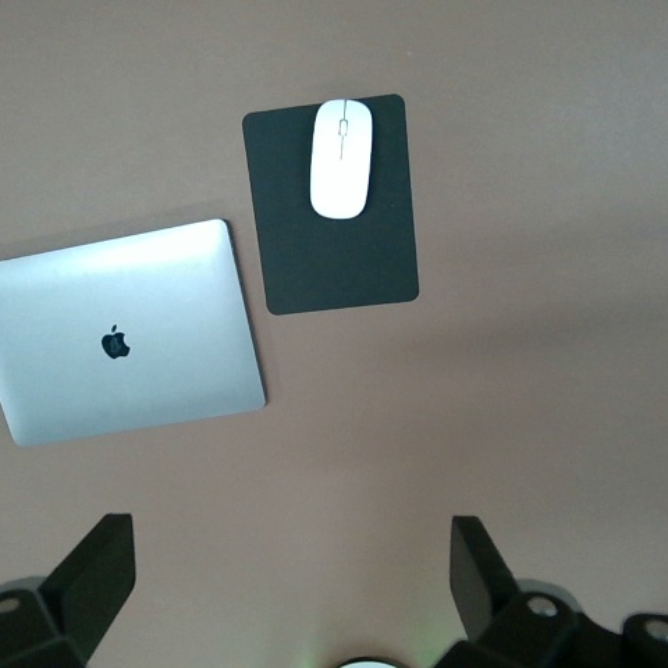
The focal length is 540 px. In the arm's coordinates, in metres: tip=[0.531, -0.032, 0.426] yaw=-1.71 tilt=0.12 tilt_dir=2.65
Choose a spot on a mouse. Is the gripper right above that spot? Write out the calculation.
Mouse: pixel (344, 125)
Going straight down, the gripper lands at: (332, 318)
Gap right in the picture ≈ 0.014 m
Gap up in the picture ≈ 0.193 m
Picture right, in the arm's axes = (cos(yaw), sin(yaw)) = (cos(-1.71), sin(-1.71)) = (-0.139, -0.990)
Picture up, in the arm's axes = (-sin(yaw), cos(yaw)) = (0.990, -0.139)
Move = gap right × picture right + gap up × picture up = 0.014 × (-0.139, -0.990) + 0.193 × (0.990, -0.139) = (0.189, -0.041) m
Goal = tip + move = (0.531, -0.032) + (0.189, -0.041) = (0.720, -0.073) m
Distance to move = √(0.189² + (-0.041)²) = 0.193 m
Lined up (within 0.02 m)? 0.193 ≥ 0.02, so no
